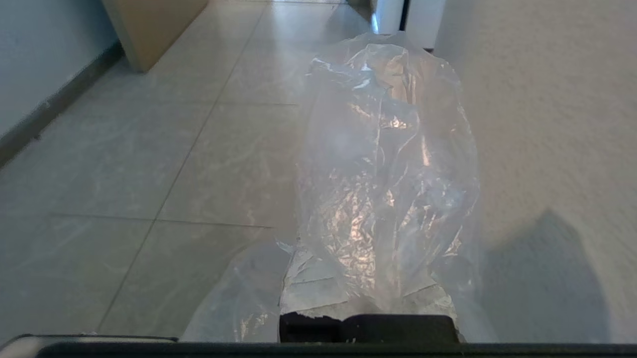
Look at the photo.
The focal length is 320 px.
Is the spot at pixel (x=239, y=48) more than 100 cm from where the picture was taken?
yes

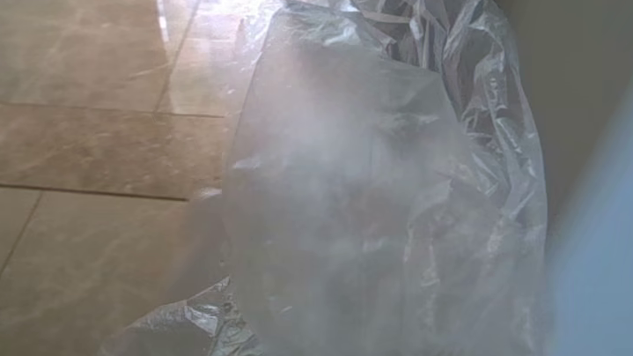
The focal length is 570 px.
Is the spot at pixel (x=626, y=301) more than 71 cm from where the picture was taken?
no

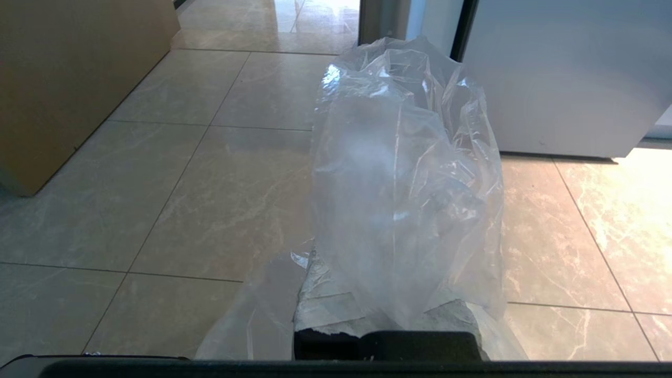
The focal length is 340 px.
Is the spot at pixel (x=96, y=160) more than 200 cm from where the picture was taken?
no

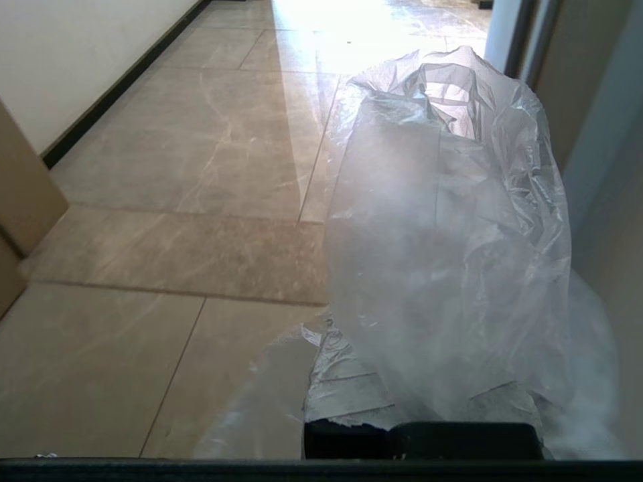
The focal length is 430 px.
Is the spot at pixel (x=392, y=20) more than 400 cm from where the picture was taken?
no

